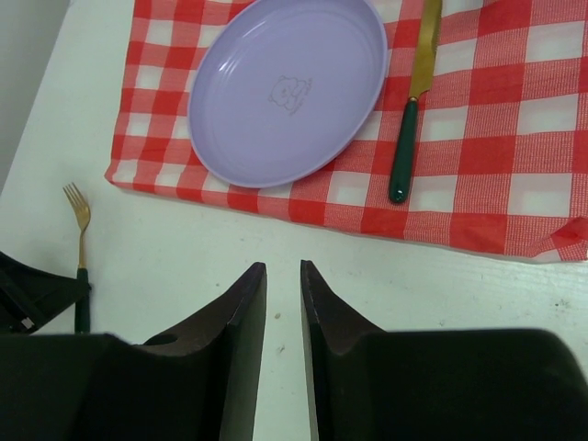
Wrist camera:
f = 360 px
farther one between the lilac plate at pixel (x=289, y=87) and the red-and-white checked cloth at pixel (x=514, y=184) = lilac plate
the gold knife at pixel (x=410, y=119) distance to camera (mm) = 272
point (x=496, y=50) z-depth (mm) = 257
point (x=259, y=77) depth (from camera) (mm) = 354
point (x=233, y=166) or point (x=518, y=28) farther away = point (x=233, y=166)
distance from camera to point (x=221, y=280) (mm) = 339
